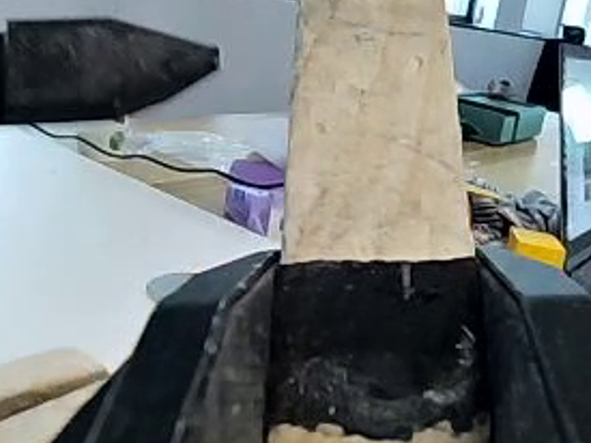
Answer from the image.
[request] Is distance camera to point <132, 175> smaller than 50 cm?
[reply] nope
